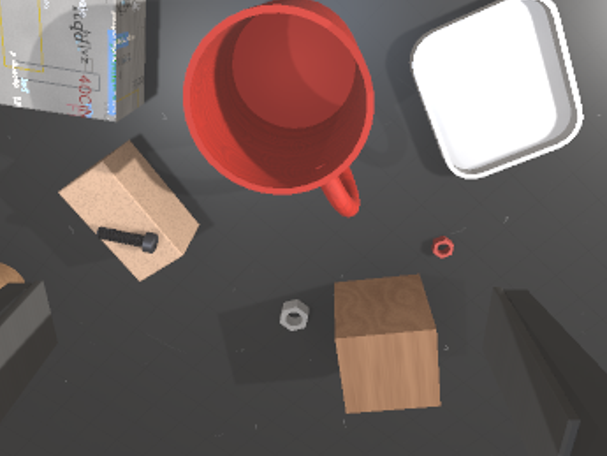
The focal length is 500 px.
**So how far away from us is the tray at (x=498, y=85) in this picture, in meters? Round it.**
0.29 m.

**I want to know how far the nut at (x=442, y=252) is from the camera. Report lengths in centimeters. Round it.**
35 cm.

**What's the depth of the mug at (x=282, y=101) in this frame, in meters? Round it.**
0.30 m.

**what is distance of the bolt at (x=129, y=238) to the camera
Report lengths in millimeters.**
298 mm.

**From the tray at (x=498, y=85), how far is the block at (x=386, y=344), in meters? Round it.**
0.17 m.

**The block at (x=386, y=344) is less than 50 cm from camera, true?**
Yes.

